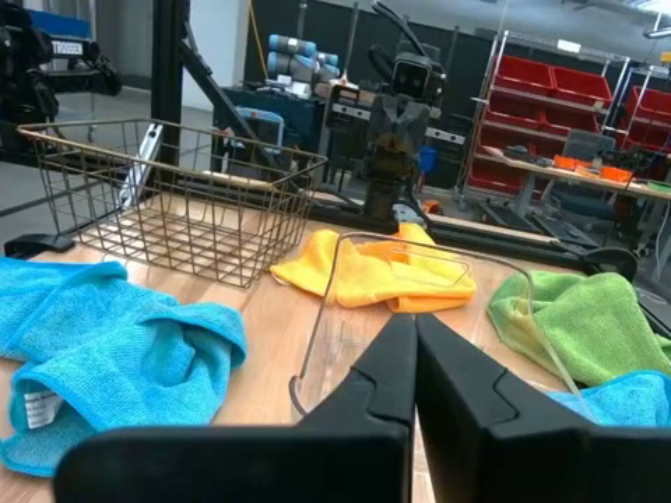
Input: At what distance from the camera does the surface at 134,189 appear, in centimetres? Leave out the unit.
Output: 67.4
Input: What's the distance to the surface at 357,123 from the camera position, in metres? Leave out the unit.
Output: 0.578
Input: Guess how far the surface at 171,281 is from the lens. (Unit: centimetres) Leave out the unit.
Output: 48.7
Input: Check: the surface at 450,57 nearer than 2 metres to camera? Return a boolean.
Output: False
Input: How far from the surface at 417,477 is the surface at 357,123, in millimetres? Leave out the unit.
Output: 424
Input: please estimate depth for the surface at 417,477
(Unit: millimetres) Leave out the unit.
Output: 290
